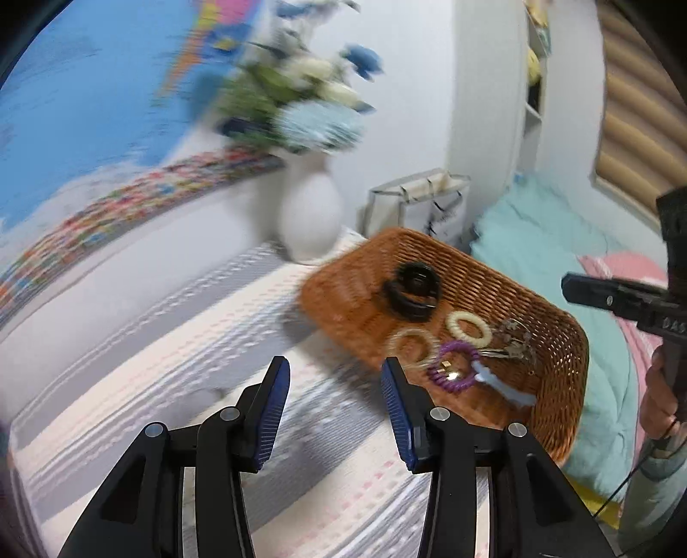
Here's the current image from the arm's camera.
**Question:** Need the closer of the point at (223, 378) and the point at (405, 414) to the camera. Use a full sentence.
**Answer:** Of the point at (223, 378) and the point at (405, 414), nearest the camera position is the point at (405, 414).

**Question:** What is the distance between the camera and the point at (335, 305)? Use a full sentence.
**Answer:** The camera sees the point at (335, 305) at a depth of 287 mm.

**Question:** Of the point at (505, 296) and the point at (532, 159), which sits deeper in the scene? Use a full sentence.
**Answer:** Of the point at (505, 296) and the point at (532, 159), the one farther from the camera is the point at (532, 159).

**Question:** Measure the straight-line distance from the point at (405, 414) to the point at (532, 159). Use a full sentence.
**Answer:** The point at (405, 414) and the point at (532, 159) sit about 1423 mm from each other.

